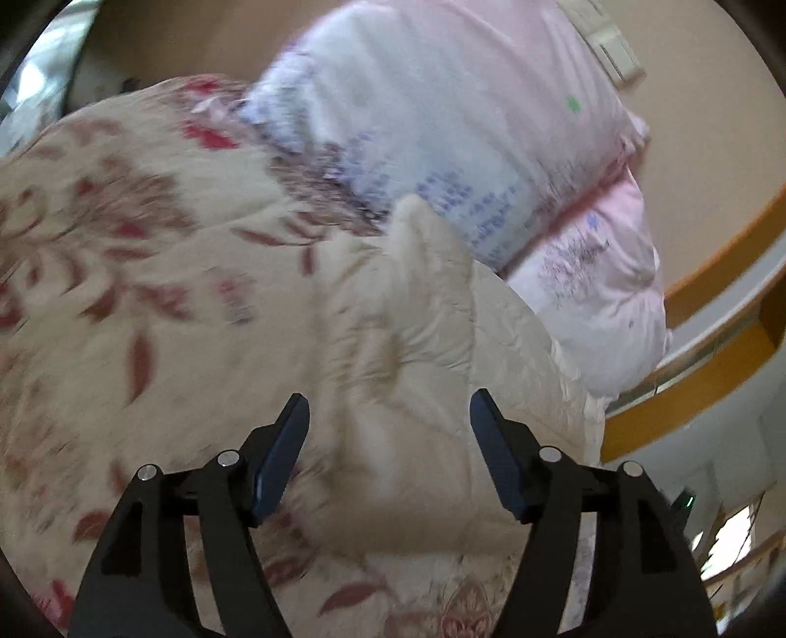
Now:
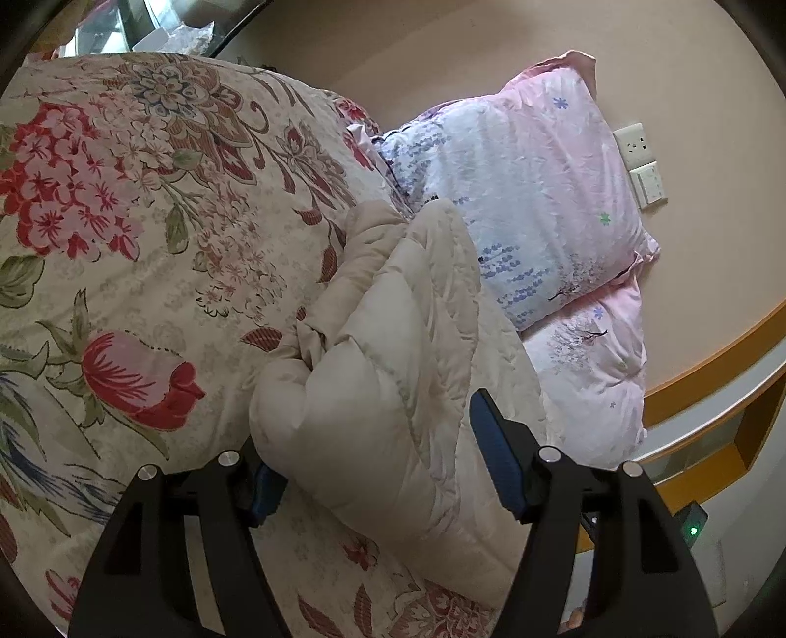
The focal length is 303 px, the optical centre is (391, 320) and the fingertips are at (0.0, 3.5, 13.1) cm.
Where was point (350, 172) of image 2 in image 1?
[186, 175]
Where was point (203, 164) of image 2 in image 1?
out of view
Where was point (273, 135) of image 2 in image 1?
[51, 215]
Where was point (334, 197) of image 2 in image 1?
[151, 236]
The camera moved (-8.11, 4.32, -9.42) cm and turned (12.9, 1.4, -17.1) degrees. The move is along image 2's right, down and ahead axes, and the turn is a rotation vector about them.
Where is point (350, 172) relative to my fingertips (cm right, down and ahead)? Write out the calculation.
In image 1: (186, 175)
Lens distortion: too large to triangulate
Estimated depth ≈ 28.1 cm
Right of the camera ≈ -4.3 cm
Down from the camera ≈ -15.1 cm
From the fingertips = (right, down, depth) - fingertips = (-4.3, -15.1, 28.1) - (0.0, 3.5, 13.1) = (-4.3, -18.6, 15.0) cm
If I closed now, would that point be between the fingertips? no
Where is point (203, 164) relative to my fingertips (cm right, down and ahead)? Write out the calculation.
In image 1: out of view, so can't triangulate
Estimated depth ≈ 11.4 cm
Right of the camera ≈ -9.4 cm
Down from the camera ≈ -7.8 cm
From the fingertips = (right, down, depth) - fingertips = (-9.4, -7.8, 11.4) - (0.0, 3.5, 13.1) = (-9.4, -11.3, -1.7) cm
If I closed now, would that point be between the fingertips? no
